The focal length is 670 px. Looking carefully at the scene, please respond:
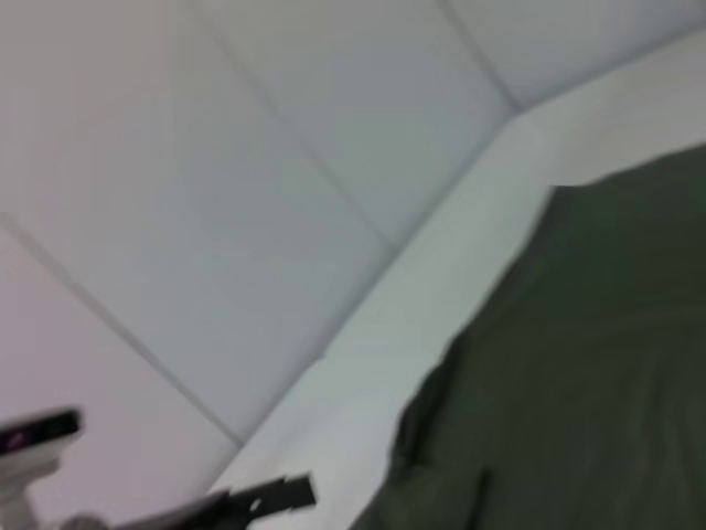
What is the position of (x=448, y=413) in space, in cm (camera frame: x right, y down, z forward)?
(8.1, 13.2, 60.7)

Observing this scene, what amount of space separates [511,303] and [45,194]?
0.581m

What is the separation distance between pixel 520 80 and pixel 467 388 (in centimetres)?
73.6

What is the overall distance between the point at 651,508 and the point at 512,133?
85.6 cm

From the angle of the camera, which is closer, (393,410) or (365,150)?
(393,410)

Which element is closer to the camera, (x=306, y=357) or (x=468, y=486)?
(x=468, y=486)

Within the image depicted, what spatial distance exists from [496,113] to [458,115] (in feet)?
0.281

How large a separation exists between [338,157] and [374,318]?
280mm

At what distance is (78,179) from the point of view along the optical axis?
861 mm

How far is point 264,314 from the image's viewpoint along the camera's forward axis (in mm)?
972

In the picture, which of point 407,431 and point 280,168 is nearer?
point 407,431

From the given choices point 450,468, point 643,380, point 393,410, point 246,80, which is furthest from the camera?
point 246,80

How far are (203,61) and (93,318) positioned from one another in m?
0.392

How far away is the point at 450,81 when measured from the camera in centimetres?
117.8

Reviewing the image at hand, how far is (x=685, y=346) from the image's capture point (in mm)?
464

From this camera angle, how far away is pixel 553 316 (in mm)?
611

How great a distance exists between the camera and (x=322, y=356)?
38.26 inches

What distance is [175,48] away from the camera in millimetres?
943

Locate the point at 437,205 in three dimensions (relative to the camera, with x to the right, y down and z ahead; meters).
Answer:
(0.134, -0.106, 1.150)

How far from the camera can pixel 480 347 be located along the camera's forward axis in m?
0.660

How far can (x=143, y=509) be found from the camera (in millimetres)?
859

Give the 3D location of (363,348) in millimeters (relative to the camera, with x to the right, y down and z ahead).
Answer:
(5, 107, 882)

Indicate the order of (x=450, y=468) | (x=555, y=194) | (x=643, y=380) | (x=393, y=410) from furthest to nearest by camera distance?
(x=555, y=194) → (x=393, y=410) → (x=450, y=468) → (x=643, y=380)
